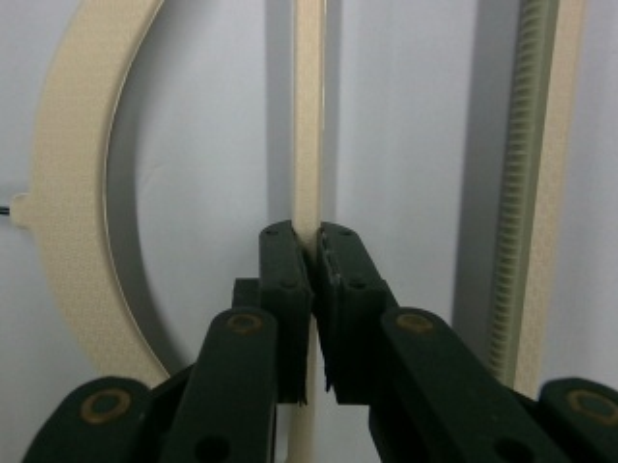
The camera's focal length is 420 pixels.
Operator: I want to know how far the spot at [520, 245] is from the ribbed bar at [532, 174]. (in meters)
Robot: 0.015 meters.
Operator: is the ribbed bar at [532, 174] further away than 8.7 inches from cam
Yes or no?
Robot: No.
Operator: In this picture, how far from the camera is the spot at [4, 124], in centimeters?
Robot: 10.4 centimeters.
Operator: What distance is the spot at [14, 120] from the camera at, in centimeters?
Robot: 10.4 centimeters.
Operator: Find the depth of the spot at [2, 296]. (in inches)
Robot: 4.4 inches.
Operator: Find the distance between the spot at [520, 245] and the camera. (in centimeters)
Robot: 9.2 centimeters.
